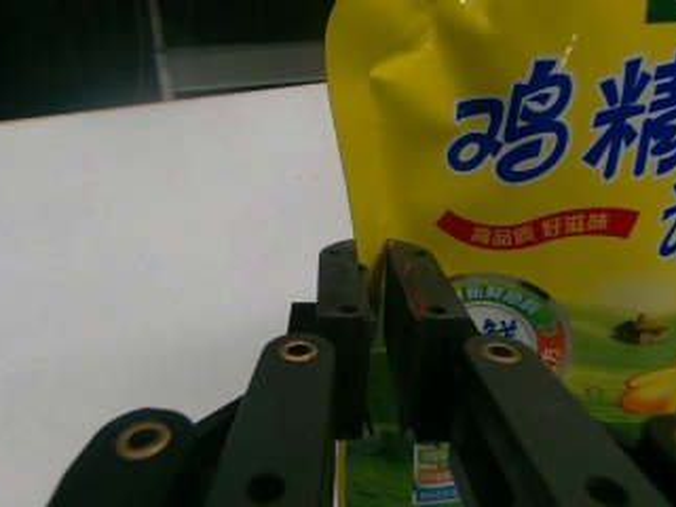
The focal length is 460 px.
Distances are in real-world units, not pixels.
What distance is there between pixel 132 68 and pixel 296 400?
1.78 meters

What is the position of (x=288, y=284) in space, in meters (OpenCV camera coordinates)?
(-0.026, 0.016, 0.242)

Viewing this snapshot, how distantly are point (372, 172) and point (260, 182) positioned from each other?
0.750 feet

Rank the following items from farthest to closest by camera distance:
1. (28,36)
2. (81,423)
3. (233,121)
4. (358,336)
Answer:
(28,36), (233,121), (81,423), (358,336)

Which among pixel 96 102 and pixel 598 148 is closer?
pixel 598 148

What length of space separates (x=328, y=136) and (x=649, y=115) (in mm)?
308

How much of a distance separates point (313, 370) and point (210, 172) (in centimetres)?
28.8

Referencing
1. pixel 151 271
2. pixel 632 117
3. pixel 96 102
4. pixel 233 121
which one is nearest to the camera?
pixel 632 117

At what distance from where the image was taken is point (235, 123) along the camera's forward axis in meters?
0.40

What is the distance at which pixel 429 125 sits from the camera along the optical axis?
0.328ft

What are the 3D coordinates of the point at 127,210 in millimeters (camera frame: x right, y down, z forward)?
(-134, -27, 287)

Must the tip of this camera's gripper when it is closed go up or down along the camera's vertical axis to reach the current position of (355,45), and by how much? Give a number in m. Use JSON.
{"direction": "up", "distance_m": 0.051}

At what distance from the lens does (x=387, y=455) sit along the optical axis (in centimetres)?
10.3

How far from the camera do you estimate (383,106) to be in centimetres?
9.9

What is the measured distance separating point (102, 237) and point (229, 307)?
0.10 metres

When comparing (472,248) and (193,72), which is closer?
(472,248)

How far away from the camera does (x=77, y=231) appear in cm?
26.7

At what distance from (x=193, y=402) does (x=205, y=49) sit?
5.239ft

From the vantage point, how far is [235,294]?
9.20 inches

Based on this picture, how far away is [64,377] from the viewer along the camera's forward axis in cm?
18.9

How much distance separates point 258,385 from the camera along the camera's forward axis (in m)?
0.06

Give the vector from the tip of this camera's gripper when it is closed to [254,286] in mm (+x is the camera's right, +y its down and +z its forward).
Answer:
(-51, 10, 125)

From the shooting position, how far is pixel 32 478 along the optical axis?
0.16m

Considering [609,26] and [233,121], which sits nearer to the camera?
[609,26]

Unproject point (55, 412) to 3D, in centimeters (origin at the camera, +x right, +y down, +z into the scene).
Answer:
(-11.1, 6.3, 17.6)

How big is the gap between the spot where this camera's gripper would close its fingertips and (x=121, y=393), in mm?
129

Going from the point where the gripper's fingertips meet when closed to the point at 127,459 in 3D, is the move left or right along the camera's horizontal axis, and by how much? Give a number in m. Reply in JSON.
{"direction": "left", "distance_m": 0.032}
